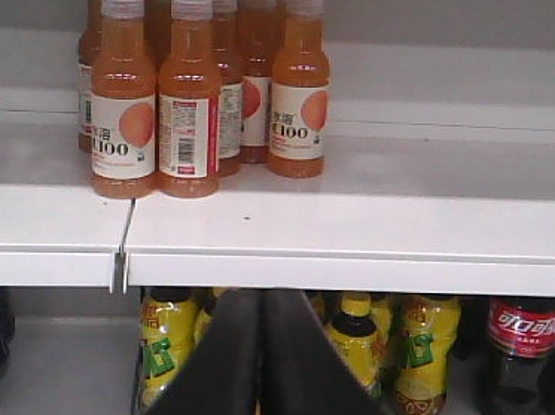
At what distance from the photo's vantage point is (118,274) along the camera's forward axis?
643 millimetres

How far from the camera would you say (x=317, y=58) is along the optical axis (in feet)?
2.562

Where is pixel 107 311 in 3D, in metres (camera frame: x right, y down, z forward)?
(-0.245, 0.150, 1.069)

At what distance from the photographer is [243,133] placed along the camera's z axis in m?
0.835

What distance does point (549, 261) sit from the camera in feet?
2.232

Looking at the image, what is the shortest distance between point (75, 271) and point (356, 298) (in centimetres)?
29.2

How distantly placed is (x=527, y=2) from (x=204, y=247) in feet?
1.809

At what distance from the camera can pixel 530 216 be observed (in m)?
0.765

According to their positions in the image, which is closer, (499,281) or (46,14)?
(499,281)

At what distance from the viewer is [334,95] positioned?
3.125 feet

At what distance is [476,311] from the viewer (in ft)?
3.136

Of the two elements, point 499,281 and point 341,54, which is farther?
point 341,54

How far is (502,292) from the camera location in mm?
680

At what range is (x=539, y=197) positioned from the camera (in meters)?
0.818

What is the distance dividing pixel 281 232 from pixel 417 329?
10.10 inches

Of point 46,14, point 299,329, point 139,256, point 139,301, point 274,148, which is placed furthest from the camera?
point 139,301

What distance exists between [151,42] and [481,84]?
1.516 feet

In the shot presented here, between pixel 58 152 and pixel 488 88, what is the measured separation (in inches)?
21.68

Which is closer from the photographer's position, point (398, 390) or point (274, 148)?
point (274, 148)

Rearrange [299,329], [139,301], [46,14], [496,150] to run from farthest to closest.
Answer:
[139,301] > [496,150] > [46,14] > [299,329]

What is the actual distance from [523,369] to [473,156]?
25.9cm

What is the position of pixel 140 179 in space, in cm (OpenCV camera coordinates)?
(-13.7, -2.8, 73.0)

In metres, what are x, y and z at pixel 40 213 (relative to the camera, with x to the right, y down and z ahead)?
(-0.222, 0.006, 0.690)
